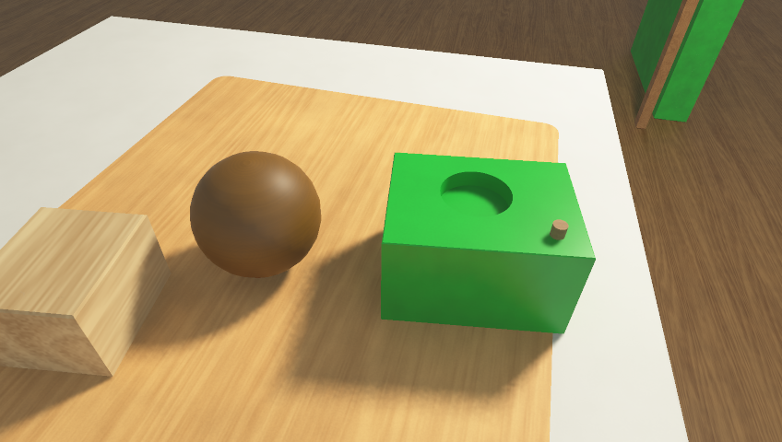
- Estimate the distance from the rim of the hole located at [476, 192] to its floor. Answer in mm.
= 9
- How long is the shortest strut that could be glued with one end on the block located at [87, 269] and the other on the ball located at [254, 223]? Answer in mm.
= 19
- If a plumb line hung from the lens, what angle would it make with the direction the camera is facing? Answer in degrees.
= 48
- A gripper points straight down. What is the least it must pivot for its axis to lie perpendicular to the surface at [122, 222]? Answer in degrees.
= 0
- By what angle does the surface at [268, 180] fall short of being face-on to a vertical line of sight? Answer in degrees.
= 24
